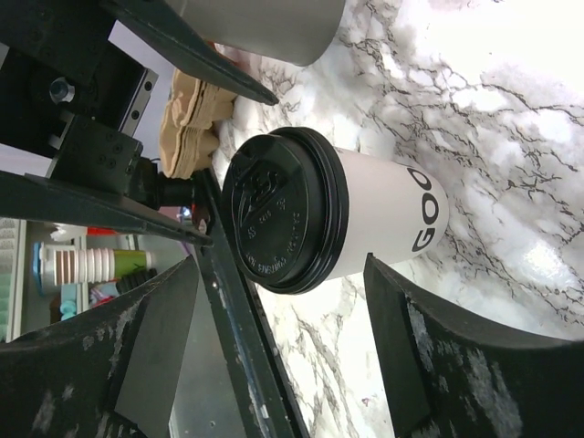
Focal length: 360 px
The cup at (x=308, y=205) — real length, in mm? 132 mm
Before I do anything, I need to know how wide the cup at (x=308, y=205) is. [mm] 78 mm
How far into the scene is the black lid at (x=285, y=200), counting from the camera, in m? 0.174 m
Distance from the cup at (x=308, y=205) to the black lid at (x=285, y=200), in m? 0.019 m
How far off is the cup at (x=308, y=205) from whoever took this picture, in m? 0.159 m
